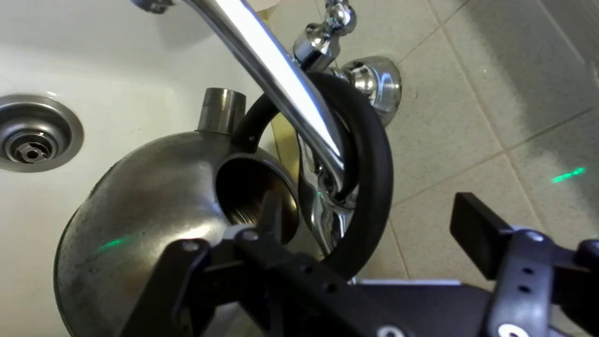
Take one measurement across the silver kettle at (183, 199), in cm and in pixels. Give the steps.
Physical size ≈ 17.4 cm
Edges: (54, 269), (268, 154)
Size in pixels = √((268 - 54)² + (269 - 154)²) = 243 px
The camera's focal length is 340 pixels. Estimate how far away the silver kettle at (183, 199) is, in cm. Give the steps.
Depth = focal length · physical size / size in pixels = 340 · 17.4 / 243 = 24.3 cm
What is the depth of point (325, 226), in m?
0.21
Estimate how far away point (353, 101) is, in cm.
18.8
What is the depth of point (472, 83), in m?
0.24
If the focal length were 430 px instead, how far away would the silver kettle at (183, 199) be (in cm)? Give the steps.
Depth = focal length · physical size / size in pixels = 430 · 17.4 / 243 = 30.8 cm
